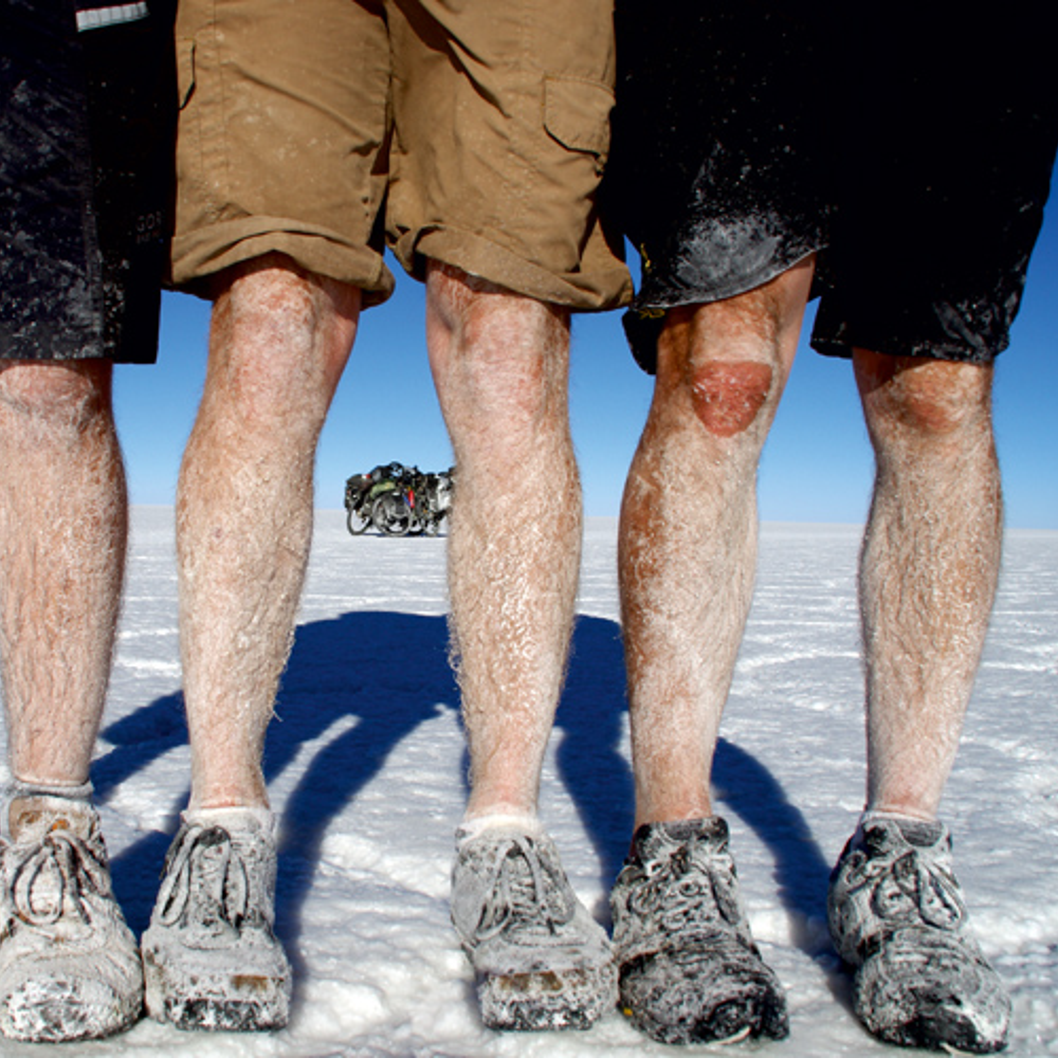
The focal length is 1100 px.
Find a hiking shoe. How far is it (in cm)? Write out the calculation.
Pixel: (58, 927)
Opposite edges: (39, 796), (73, 1037)
Size in the image = √((73 - 39)² + (1037 - 796)²) = 243 px
Actual size ≈ 18.1 cm
Depth = focal length × actual size / size in the image = 1100 × 18.1 / 243 = 81.9 cm
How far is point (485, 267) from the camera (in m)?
0.925
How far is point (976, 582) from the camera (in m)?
0.985
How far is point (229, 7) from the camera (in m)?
0.916
